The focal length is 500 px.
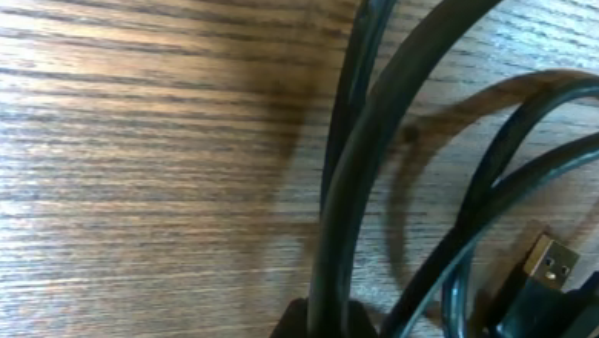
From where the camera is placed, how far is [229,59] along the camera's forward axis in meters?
0.092

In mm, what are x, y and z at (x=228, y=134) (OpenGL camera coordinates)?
(-14, 7, -97)

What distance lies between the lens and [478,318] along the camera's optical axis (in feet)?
0.469

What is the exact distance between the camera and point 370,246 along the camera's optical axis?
0.120 meters

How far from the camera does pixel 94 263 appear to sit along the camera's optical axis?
0.099 meters

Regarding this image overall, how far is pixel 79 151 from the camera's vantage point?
90 mm

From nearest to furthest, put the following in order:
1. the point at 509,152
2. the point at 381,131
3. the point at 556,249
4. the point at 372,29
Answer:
1. the point at 381,131
2. the point at 372,29
3. the point at 509,152
4. the point at 556,249

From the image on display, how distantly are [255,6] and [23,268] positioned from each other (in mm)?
64

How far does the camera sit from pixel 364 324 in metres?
0.082

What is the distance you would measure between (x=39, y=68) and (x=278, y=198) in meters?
0.050

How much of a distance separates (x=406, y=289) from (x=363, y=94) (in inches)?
2.25

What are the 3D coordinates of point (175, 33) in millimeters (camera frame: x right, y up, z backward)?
(-21, 24, -87)

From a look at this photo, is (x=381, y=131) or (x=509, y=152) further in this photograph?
(x=509, y=152)

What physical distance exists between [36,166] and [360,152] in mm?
56

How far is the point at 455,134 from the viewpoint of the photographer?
0.377 feet

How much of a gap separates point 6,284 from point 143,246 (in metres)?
0.024

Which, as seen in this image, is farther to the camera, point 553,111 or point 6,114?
point 553,111

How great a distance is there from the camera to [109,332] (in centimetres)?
10.6

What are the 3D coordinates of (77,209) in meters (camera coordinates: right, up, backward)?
(-0.040, -0.007, -0.094)

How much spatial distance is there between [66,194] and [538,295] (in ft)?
0.408

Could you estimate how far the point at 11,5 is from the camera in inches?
3.06

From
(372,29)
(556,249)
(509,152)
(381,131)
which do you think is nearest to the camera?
(381,131)

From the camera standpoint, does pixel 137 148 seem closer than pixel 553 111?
Yes
